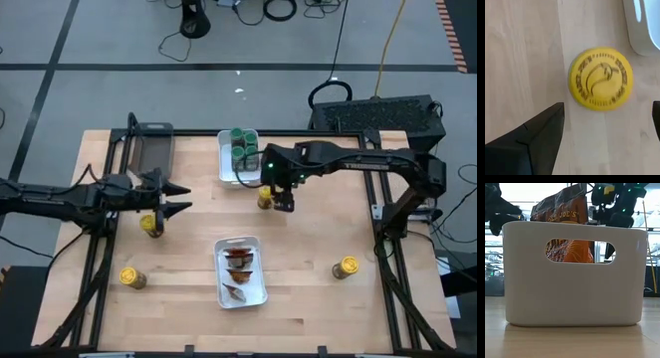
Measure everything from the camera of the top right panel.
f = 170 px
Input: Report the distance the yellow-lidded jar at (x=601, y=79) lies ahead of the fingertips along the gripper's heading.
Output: 2cm.
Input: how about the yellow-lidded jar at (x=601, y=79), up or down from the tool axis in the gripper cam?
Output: Up.
